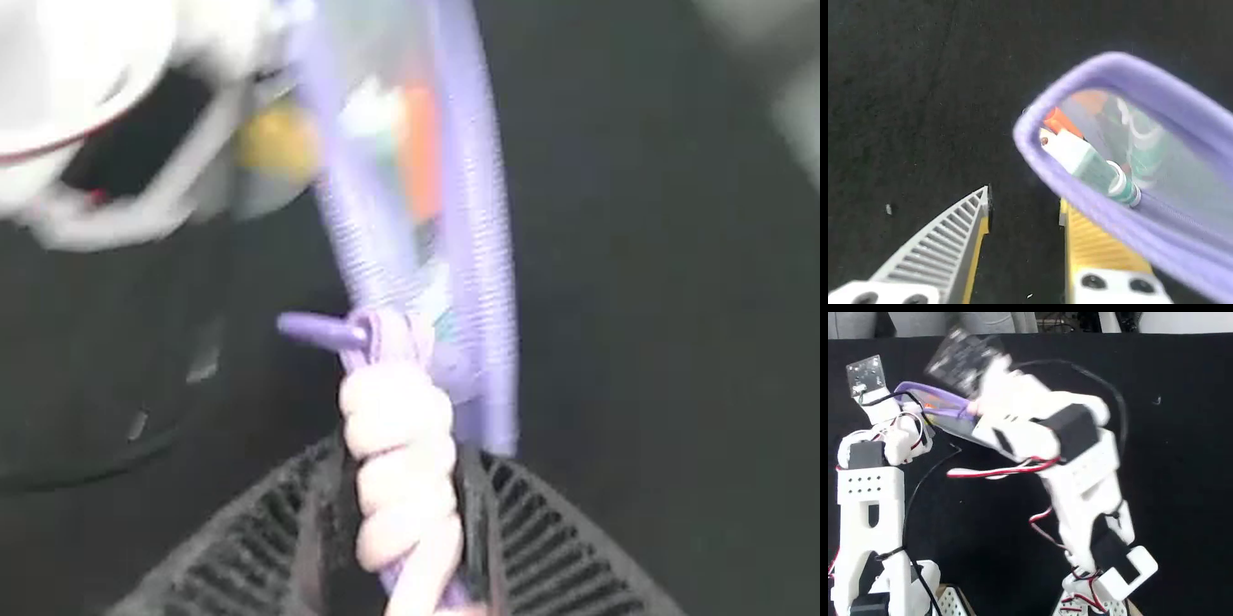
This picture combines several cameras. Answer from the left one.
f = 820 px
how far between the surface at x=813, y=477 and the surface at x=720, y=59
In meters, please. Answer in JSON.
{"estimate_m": 0.189}
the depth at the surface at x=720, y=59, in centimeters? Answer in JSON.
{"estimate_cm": 36.7}
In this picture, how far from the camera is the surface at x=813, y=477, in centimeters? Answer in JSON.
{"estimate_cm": 33.4}
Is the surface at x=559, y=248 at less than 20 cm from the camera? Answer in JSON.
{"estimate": false}
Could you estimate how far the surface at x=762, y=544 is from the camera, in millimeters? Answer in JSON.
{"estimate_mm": 322}
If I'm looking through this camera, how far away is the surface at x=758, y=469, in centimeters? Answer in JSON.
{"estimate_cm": 32.9}
